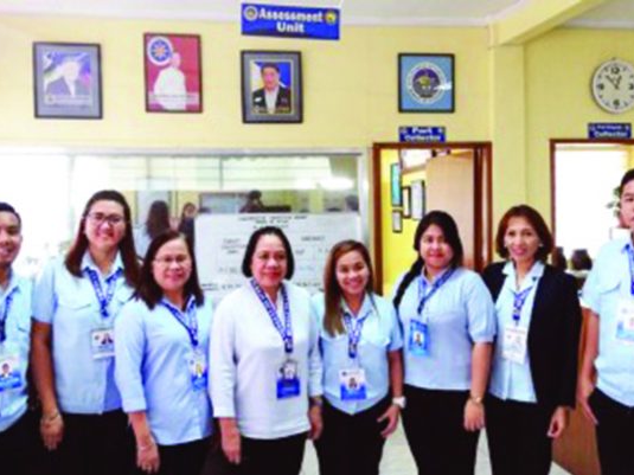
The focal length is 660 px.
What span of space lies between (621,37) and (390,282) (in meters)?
3.16

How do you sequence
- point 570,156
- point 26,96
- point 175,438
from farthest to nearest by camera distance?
point 570,156
point 26,96
point 175,438

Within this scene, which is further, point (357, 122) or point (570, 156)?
point (570, 156)

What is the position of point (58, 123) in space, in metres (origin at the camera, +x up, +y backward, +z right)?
(0.74, -4.27, -1.69)

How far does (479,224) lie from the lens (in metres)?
4.79

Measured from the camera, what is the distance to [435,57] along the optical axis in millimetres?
4620

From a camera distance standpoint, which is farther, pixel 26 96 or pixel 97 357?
pixel 26 96

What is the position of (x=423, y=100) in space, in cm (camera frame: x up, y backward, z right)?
(97, -462, 75)

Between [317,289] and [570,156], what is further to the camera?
[570,156]

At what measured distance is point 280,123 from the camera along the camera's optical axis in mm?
4498

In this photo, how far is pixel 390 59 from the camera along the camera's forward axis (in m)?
4.59

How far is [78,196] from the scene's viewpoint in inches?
171

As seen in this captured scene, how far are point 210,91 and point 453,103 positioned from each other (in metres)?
1.70

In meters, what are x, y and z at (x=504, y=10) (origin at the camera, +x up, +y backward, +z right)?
(1.54, -4.46, 1.27)

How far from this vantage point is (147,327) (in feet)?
6.90

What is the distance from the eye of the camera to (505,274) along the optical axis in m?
2.49

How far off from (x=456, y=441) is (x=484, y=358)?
1.07 ft

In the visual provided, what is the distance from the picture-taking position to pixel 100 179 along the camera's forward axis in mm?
4367

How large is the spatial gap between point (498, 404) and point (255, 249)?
3.46 ft

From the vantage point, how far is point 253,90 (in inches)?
175

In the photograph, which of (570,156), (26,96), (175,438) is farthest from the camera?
(570,156)

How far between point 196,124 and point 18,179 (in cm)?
121

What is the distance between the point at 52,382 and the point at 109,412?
0.70 feet
